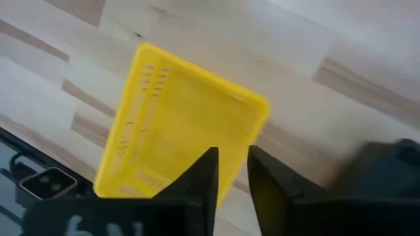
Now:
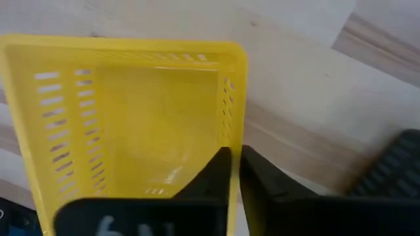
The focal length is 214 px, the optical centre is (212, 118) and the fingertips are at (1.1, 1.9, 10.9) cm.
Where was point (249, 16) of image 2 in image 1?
[255, 56]
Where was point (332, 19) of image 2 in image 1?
[311, 59]
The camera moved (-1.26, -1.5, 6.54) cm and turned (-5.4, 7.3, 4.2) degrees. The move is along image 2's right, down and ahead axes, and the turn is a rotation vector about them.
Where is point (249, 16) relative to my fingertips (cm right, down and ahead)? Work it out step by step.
In image 1: (255, 56)
Lens distortion: small
With the camera's turn undone = (255, 56) rotated by (5.4, -7.3, -4.2) degrees = (223, 33)
Disparity in x = 223 - 249 = -26 px
Pixels from centre = 223 - 212 = 11 px
Depth = (focal length * move right - pixels from centre * move ahead) / disparity = (214 * (-1.26) - 11 * 6.54) / (-26) = (-269.64 - 71.94) / (-26) = -341.58 / (-26) = 13.1 cm
Right of the camera = (x - centre x) * depth / focal length = (249 - 212) * 13.1 / 214 = 2.3 cm
Down from the camera = (y - centre y) * depth / focal length = (16 - 118) * 13.1 / 214 = -6.2 cm
From the fingertips = (right, down, depth) - fingertips = (2.3, -6.2, 13.1) - (1.1, 1.9, 10.9) = (1.2, -8.1, 2.2) cm
Would closing now pinch that exact spot? no
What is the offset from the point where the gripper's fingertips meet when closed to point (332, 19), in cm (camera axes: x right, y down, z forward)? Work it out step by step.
In image 1: (311, 59)
Lens distortion: small
With the camera's turn undone = (311, 59) rotated by (5.4, -7.3, -4.2) degrees = (277, 34)
Disparity in x = 277 - 332 = -55 px
Pixels from centre = 277 - 212 = 65 px
Depth = (focal length * move right - pixels from centre * move ahead) / disparity = (214 * (-1.26) - 65 * 6.54) / (-55) = (-269.64 - 425.1) / (-55) = -694.74 / (-55) = 12.6 cm
Right of the camera = (x - centre x) * depth / focal length = (332 - 212) * 12.6 / 214 = 7.1 cm
Down from the camera = (y - centre y) * depth / focal length = (19 - 118) * 12.6 / 214 = -5.8 cm
From the fingertips = (right, down, depth) - fingertips = (7.1, -5.8, 12.6) - (1.1, 1.9, 10.9) = (6.0, -7.7, 1.7) cm
Would closing now pinch that exact spot? no
